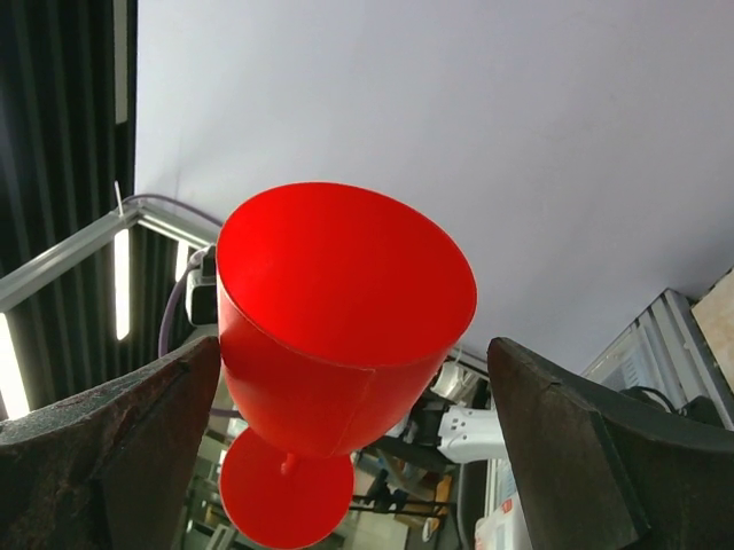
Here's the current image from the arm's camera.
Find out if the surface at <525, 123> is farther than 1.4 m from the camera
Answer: No.
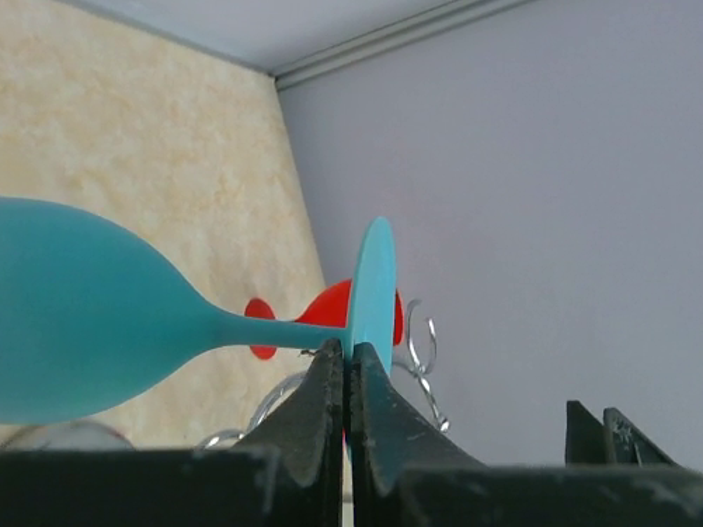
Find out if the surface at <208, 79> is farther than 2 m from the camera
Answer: No.
